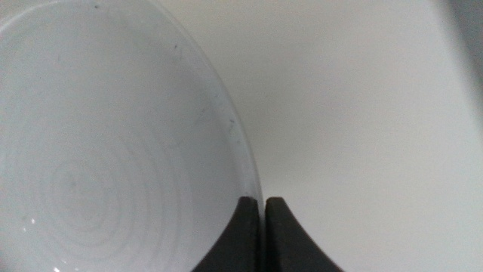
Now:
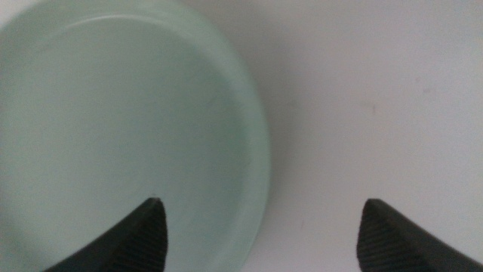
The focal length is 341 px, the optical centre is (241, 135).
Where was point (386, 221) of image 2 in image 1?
on the gripper
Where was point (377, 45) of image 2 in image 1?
out of view
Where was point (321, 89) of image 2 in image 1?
out of view
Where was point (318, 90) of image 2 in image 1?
out of view
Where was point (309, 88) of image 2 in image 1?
out of view
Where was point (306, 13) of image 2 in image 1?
out of view
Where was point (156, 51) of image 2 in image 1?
out of view
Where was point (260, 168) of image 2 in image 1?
out of view
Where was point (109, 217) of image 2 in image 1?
out of view
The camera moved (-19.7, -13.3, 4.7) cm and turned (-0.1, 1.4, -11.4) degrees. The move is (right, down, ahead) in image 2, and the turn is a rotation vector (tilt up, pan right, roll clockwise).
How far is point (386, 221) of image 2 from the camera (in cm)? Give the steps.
In image 1: it moves with the camera, so can't triangulate
Depth ≈ 9.8 cm
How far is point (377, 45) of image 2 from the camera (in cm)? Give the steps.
In image 1: out of view, so can't triangulate
Depth ≈ 18.8 cm
